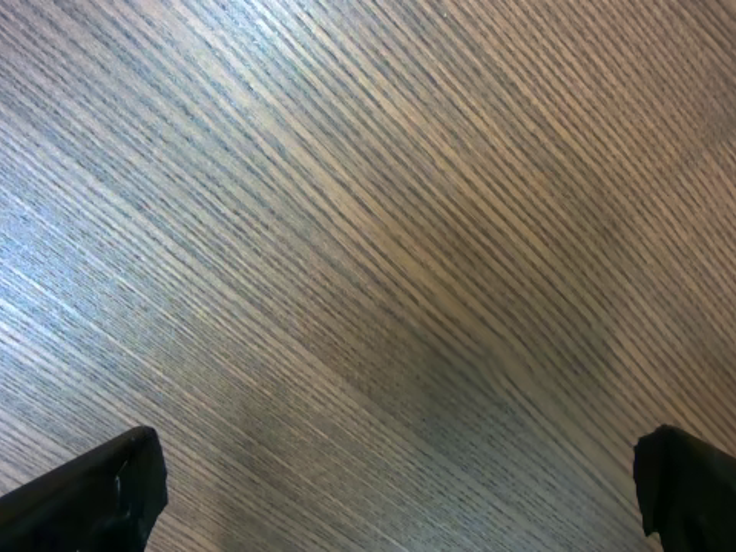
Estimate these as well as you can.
Quick one: depth of pixel x=66, y=278?
A. 29.8 cm B. 6.3 cm C. 64.7 cm D. 13.7 cm
D

Looking at this photo, what's the depth of pixel x=75, y=293?
A. 8.6 cm B. 22.1 cm C. 13.8 cm
C

For the log: distance between pixel x=34, y=184 and pixel x=315, y=124?
A. 7.3 cm B. 15.1 cm
A

Give the depth of pixel x=34, y=184 relative to the camera.
A. 29.1 cm B. 13.3 cm
B

Give me the depth of pixel x=328, y=95.
A. 36.1 cm B. 21.3 cm C. 7.4 cm D. 12.5 cm
D

Estimate how far from the lens pixel x=315, y=124 is.
A. 58.1 cm B. 12.7 cm C. 27.2 cm
B

For this image, determine the depth of pixel x=581, y=175.
A. 6.2 cm B. 12.7 cm C. 26.1 cm D. 53.7 cm
B

the camera and pixel x=365, y=258 more than 7 cm apart?
A. No B. Yes
B

